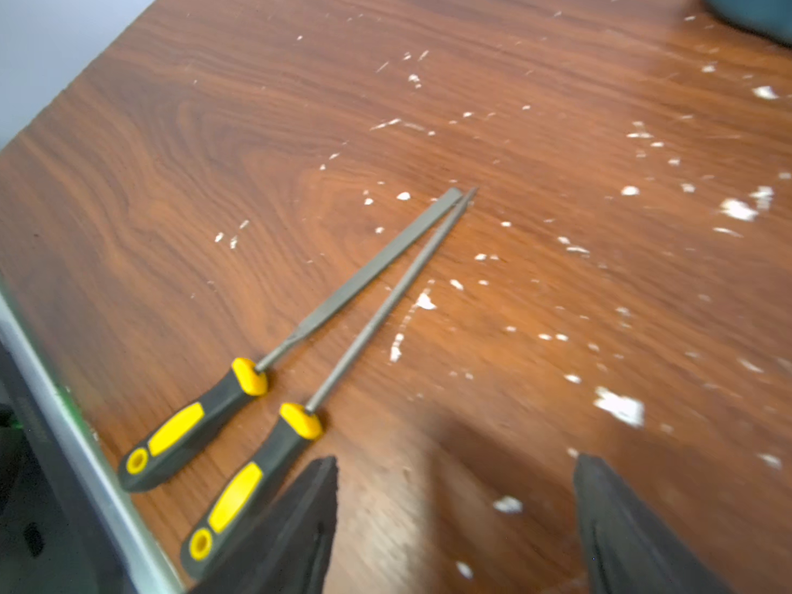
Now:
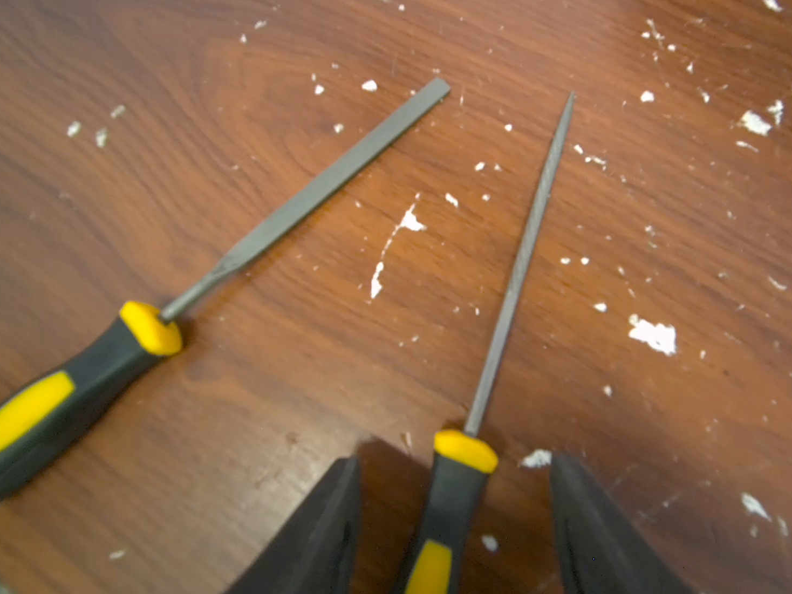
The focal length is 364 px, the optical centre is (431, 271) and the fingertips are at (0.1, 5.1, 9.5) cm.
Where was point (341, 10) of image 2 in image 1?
[389, 140]
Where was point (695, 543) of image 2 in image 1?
out of view
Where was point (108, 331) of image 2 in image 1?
[225, 377]
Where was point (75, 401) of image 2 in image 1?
[204, 423]
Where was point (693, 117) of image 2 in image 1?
[673, 207]
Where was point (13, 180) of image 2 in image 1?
[185, 272]
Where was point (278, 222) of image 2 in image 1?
[333, 302]
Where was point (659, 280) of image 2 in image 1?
[628, 357]
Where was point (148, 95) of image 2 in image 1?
[262, 212]
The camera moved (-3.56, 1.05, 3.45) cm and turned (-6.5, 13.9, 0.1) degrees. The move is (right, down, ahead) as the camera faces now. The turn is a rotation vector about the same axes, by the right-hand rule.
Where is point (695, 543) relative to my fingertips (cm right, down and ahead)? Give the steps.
In image 1: out of view, so can't triangulate
Depth by eye ≈ 9.6 cm
Right of the camera ≈ 7.0 cm
Down from the camera ≈ 6.7 cm
Offset = (right, down, depth) - fingertips = (7.0, 6.7, 9.6) - (0.1, 5.1, 9.5) = (6.9, 1.6, 0.1) cm
If I closed now, would that point be between the fingertips? no
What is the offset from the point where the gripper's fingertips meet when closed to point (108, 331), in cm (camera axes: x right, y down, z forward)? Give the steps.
In image 1: (225, 377)
Lens distortion: small, but non-square pixels can throw off triangulation
Depth by eye ≈ 10.0 cm
Right of the camera ≈ -8.9 cm
Down from the camera ≈ 1.5 cm
Offset = (right, down, depth) - fingertips = (-8.9, 1.5, 10.0) - (0.1, 5.1, 9.5) = (-9.0, -3.6, 0.5) cm
If I closed now, would that point be between the fingertips? no
